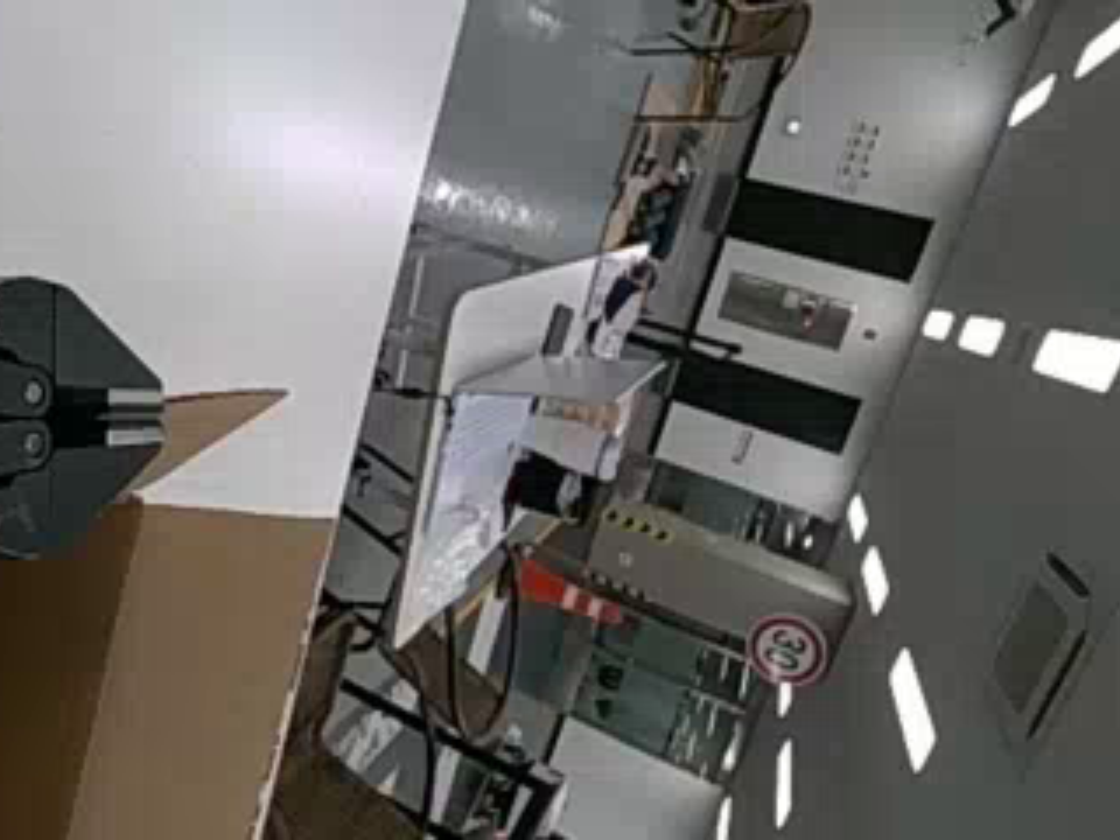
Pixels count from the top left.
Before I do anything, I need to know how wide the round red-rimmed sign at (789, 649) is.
Around 0.44 meters across.
